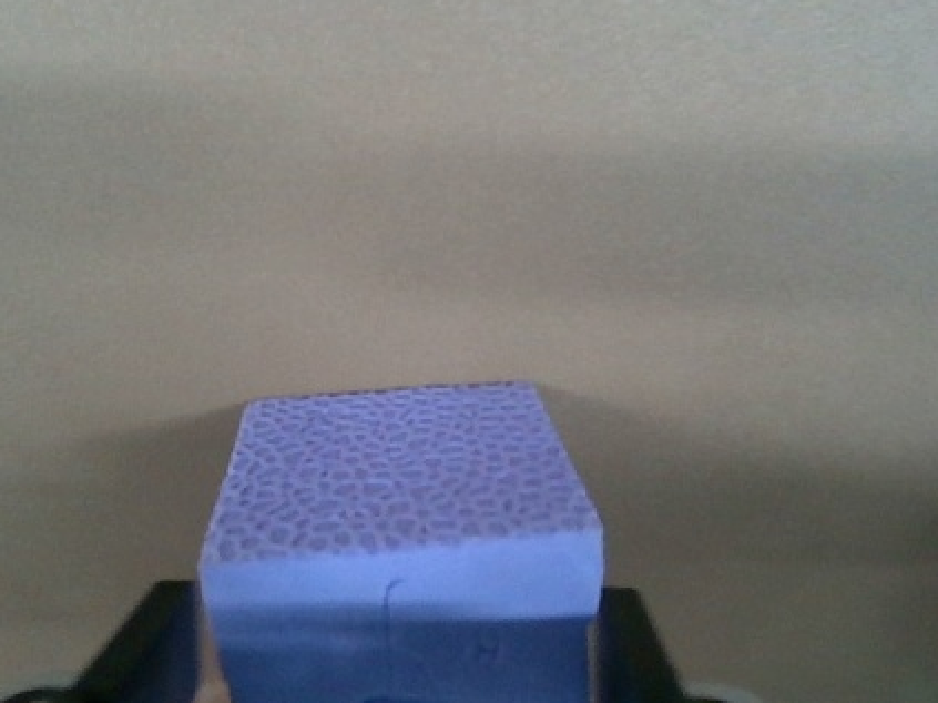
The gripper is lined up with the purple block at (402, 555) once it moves 4 mm right and 33 mm up.
